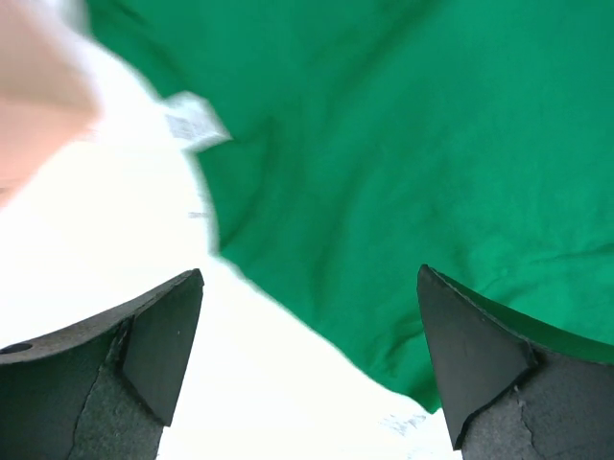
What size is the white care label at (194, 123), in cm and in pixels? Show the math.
Physical span ~ 3.8 cm
Endpoints: (179, 93), (206, 147)
Apparent span = sqrt((206 - 179)**2 + (147 - 93)**2) = 60 px
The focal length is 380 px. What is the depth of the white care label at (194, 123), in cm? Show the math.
Depth = focal length * physical span / apparent span = 380 * 3.8 / 60 = 24.1 cm
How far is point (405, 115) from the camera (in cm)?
22.8
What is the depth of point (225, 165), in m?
0.25
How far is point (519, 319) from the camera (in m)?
0.09
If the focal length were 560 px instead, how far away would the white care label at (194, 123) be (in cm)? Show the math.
Depth = focal length * physical span / apparent span = 560 * 3.8 / 60 = 35.5 cm
